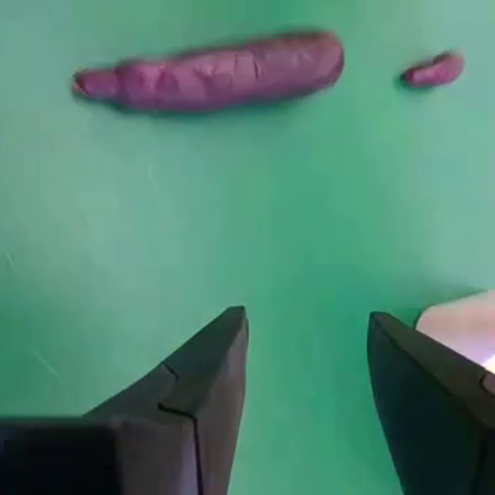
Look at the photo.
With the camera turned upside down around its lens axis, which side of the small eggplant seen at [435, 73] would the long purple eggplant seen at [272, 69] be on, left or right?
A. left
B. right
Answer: B.
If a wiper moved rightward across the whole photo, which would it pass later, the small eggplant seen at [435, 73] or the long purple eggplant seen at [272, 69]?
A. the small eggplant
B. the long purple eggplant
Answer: A.
